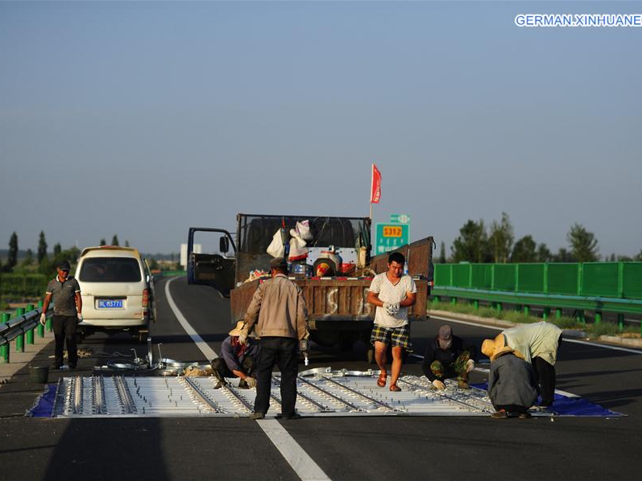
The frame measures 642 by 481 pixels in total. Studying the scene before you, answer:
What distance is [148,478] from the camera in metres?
7.33

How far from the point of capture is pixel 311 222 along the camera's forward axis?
1997cm

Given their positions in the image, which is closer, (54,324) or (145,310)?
(54,324)

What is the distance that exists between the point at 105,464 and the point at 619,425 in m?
5.49

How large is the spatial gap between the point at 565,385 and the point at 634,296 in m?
10.8

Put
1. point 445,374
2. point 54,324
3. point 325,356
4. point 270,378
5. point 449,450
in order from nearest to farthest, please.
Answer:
point 449,450, point 270,378, point 445,374, point 54,324, point 325,356

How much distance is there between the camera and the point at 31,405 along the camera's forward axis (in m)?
11.1

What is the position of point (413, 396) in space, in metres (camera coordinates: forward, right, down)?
(12.21, 1.17, 1.98)

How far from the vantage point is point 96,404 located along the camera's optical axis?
1102 cm

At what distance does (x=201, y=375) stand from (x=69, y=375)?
80.0 inches

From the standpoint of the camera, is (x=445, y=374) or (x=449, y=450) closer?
(x=449, y=450)

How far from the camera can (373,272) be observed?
17849 mm

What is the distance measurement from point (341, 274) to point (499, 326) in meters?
10.7

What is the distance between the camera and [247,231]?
64.7ft

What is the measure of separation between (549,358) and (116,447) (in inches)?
204

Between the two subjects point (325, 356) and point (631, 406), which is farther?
point (325, 356)

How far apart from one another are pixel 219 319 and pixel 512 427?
73.6 feet

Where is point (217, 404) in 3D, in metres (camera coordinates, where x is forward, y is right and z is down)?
(11.25, -1.20, 1.90)

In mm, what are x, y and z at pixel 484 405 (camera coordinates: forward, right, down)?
(11431, 1935, 1959)

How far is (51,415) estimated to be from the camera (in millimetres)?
10230

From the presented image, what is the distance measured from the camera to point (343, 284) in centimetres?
1642

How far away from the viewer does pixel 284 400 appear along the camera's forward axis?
10.3 m

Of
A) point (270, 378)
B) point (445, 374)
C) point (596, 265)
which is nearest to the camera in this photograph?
point (270, 378)
